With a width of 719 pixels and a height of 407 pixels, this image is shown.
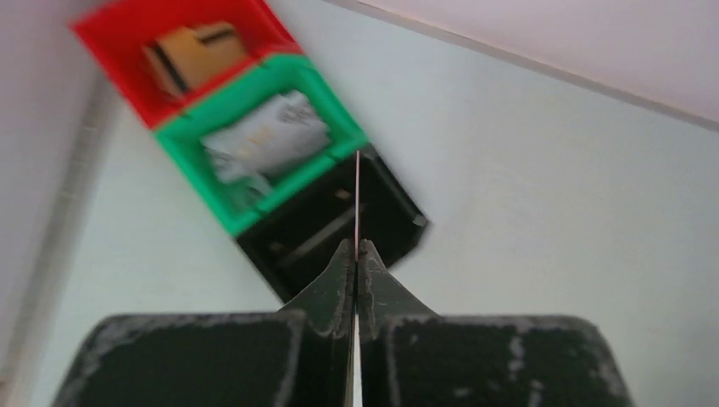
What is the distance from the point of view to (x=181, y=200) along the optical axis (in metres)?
0.412

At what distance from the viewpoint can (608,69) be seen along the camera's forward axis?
0.460m

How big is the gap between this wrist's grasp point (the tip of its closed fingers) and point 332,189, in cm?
23.8

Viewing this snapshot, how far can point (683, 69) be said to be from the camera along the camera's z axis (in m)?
0.433

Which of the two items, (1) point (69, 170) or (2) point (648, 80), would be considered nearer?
(1) point (69, 170)

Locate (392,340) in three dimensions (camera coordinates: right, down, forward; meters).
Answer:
(0.003, 0.012, 0.033)

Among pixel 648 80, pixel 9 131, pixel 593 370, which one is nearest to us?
pixel 593 370

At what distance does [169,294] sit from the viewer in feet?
1.319

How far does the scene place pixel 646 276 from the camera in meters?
0.501

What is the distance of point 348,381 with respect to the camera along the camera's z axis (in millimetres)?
64

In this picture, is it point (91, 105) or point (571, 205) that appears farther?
point (571, 205)

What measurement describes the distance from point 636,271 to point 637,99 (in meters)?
0.242

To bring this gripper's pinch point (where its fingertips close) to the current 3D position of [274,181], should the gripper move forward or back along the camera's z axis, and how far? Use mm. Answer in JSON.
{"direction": "forward", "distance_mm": 265}

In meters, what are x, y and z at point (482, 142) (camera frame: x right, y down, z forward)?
(0.159, -0.083, 0.477)

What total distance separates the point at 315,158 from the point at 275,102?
0.259 ft

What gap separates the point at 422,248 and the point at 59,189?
16.36 inches

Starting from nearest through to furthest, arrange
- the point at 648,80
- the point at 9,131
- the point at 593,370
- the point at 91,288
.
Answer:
the point at 593,370
the point at 9,131
the point at 91,288
the point at 648,80

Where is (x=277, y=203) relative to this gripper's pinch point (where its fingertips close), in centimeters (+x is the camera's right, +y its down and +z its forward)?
(-8.1, -2.0, 21.1)

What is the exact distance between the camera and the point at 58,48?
1.188 feet

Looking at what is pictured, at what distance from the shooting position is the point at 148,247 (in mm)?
402

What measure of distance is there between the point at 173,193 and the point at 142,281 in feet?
0.336

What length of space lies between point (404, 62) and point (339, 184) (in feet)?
0.652

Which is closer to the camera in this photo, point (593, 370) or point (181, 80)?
point (593, 370)

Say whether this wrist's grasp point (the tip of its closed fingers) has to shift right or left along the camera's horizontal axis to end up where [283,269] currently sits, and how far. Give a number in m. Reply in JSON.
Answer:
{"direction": "left", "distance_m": 0.080}

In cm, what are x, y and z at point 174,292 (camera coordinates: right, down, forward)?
(-20.8, 9.7, 40.3)

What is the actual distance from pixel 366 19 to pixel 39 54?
34.8 cm

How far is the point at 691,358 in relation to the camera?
0.501 m
